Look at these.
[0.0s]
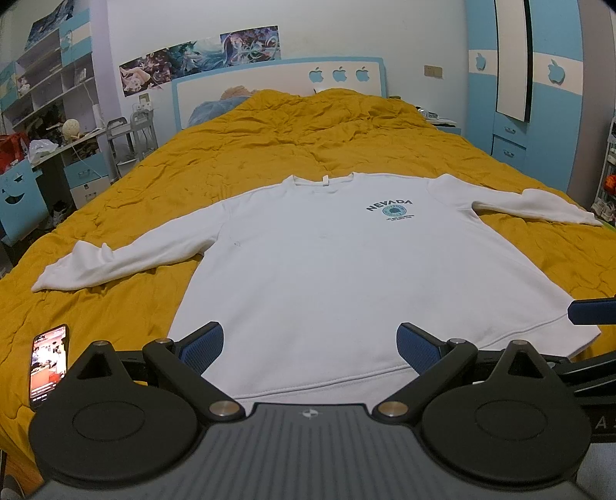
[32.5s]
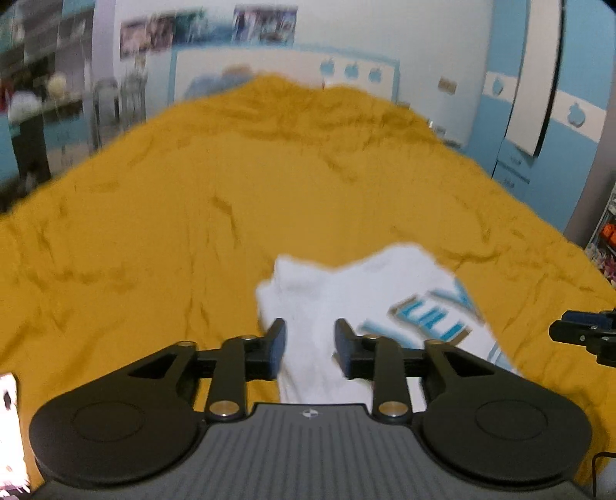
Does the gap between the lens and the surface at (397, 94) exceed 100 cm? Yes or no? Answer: yes
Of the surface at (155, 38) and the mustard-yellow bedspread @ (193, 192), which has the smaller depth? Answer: the mustard-yellow bedspread @ (193, 192)
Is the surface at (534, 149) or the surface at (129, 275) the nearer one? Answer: the surface at (129, 275)
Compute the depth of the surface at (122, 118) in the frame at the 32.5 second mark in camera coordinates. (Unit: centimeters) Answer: around 148.7 cm
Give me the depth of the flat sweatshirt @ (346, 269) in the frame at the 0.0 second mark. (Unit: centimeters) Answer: around 37.5 cm
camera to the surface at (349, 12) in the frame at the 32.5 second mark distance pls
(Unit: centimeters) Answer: around 139.6 cm
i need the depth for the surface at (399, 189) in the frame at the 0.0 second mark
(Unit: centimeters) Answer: around 62.6 cm
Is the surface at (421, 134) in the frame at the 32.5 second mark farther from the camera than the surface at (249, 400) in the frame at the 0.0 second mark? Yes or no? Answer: yes
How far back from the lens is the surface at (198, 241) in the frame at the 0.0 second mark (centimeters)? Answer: around 47.3 cm
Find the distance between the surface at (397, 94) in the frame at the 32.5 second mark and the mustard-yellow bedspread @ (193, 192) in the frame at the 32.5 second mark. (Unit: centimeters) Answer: around 180.6 cm
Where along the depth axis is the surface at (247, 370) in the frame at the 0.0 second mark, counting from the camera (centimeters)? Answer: around 24.0 cm
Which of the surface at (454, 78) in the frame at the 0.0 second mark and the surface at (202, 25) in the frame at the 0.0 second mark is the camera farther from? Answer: the surface at (454, 78) in the frame at the 0.0 second mark
